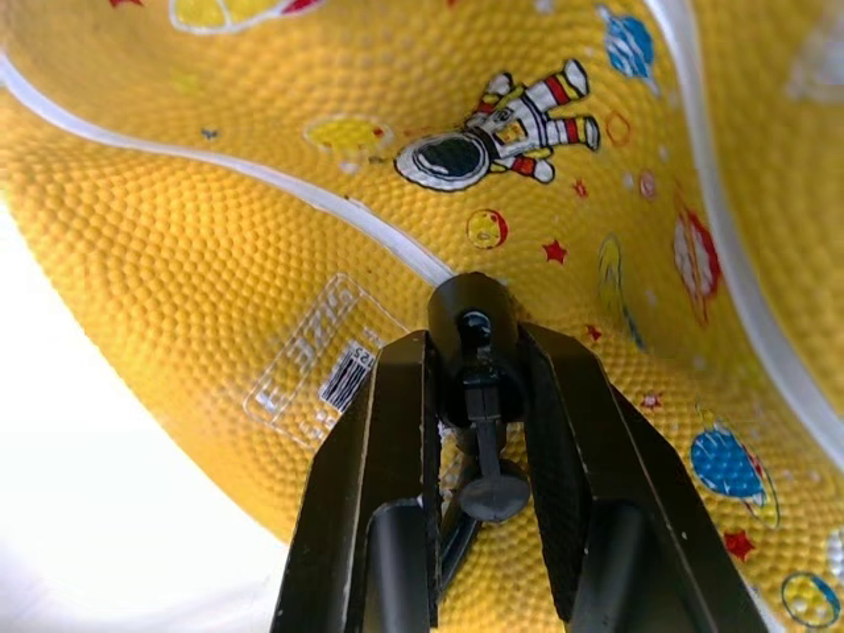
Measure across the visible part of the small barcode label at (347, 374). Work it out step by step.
True size ≈ 1.3 cm
Endpoints: (330, 404), (365, 346)
Size in pixels = √((365 − 330)² + (404 − 346)²) = 68 px
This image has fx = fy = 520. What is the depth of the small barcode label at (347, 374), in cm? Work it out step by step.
Depth = focal length × true size ÷ size in pixels = 520 × 1.3 ÷ 68 = 9.9 cm
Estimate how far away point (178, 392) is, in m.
0.093
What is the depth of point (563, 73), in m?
0.071
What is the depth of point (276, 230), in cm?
9.6
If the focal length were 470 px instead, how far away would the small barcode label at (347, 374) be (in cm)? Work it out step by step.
Depth = focal length × true size ÷ size in pixels = 470 × 1.3 ÷ 68 = 9.0 cm
